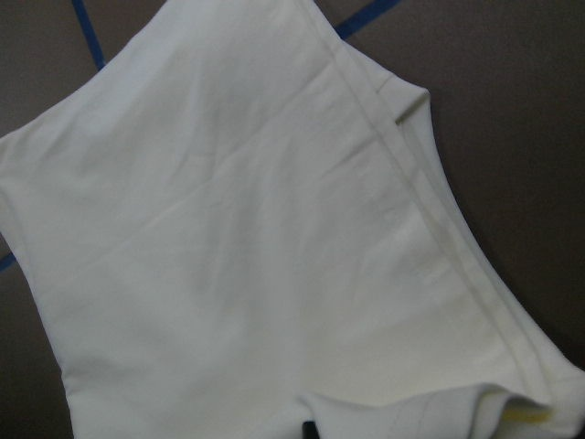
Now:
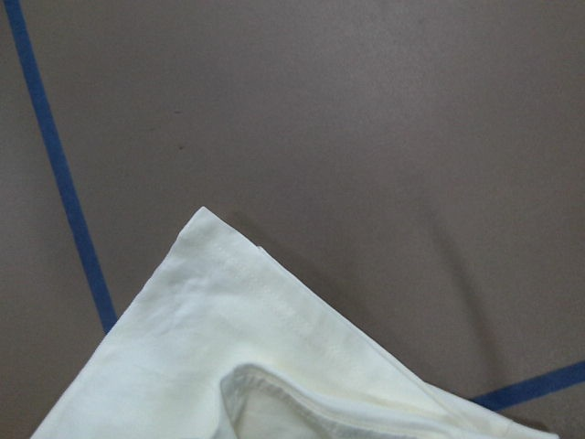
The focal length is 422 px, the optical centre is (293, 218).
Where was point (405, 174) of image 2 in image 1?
out of view
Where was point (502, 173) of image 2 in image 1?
out of view
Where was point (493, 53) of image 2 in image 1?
out of view
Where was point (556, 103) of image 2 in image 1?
out of view
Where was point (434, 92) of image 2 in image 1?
out of view
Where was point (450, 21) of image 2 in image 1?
out of view
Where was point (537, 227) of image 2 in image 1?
out of view
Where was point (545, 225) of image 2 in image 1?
out of view
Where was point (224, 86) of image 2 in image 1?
out of view
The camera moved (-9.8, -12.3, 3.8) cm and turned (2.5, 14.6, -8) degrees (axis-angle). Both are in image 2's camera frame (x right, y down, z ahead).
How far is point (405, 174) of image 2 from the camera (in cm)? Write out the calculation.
Match in image 1: out of view, so can't triangulate
Depth ≈ 22.6 cm
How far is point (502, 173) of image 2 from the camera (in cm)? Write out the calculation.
Match in image 1: out of view, so can't triangulate
Depth ≈ 22.0 cm
